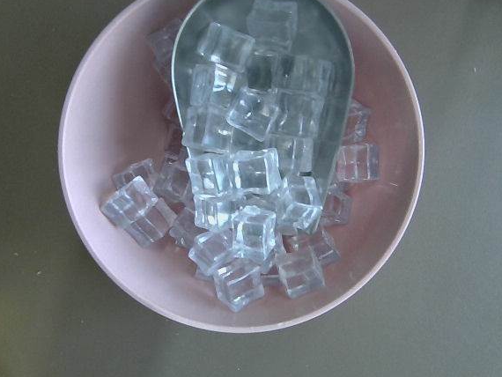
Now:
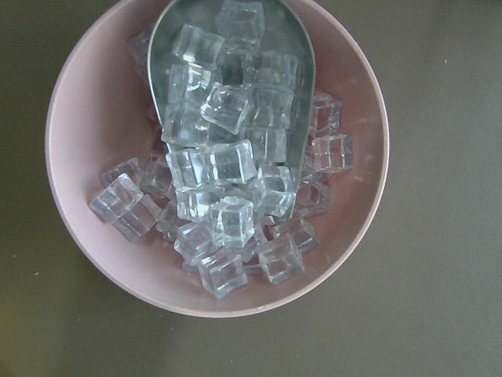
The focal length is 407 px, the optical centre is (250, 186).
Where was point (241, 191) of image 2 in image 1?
[262, 200]
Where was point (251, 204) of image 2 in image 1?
[274, 216]
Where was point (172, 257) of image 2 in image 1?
[184, 264]
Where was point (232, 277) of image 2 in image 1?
[249, 288]
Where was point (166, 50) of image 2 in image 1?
[190, 49]
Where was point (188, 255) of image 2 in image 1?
[204, 264]
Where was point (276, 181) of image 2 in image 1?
[301, 191]
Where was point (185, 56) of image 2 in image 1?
[212, 57]
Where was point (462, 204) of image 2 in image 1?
[483, 219]
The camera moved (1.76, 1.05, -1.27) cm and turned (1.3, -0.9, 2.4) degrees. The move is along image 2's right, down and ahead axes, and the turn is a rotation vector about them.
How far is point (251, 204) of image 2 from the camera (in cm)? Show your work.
Same point in image 1: (274, 216)
Lens distortion: small
Corrected for the turn = (274, 216) rotated by (-1.3, 0.9, -2.4) degrees = (282, 224)
Parallax in x = 282 - 251 = 31 px
Pixels from centre = 282 - 250 = 32 px
Depth = (focal length × move right - pixels from centre × move ahead) / parallax = (407 × 1.76 - 32 × (-1.27)) / 31 = (716.32 - (-40.64)) / 31 = 756.96 / 31 = 24.4 cm
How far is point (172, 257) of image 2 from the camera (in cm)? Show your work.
Same point in image 1: (184, 264)
Lens distortion: small
Corrected for the turn = (184, 264) rotated by (-1.3, 0.9, -2.4) degrees = (194, 276)
Parallax in x = 194 - 172 = 22 px
Pixels from centre = 194 - 250 = -56 px
Depth = (focal length × move right - pixels from centre × move ahead) / parallax = (407 × 1.76 - (-56) × (-1.27)) / 22 = (716.32 - 71.12) / 22 = 645.2 / 22 = 29.3 cm
